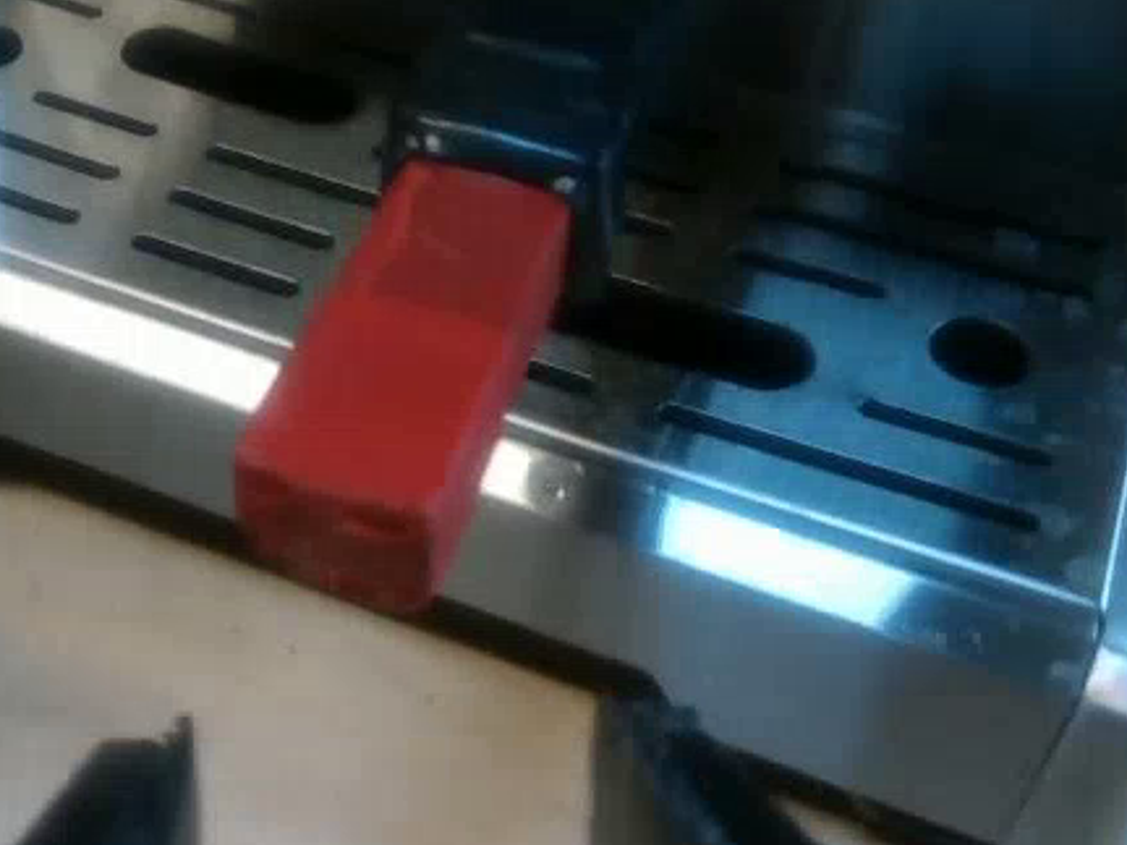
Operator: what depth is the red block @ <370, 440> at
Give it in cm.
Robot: 16.2 cm.
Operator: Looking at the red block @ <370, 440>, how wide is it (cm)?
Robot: 2.3 cm.
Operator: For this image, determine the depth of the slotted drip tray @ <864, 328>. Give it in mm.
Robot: 310 mm.
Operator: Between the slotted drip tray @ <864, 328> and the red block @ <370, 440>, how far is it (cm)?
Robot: 17.7 cm.
